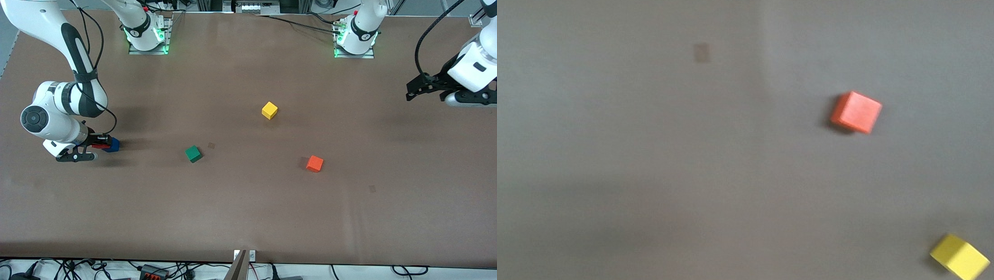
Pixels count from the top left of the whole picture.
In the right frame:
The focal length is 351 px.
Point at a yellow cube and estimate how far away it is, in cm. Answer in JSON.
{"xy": [959, 258], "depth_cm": 55.6}
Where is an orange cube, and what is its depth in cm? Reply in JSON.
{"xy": [856, 111], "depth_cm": 52.5}
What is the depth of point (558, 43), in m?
0.552
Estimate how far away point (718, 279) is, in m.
0.607
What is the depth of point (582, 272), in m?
0.605
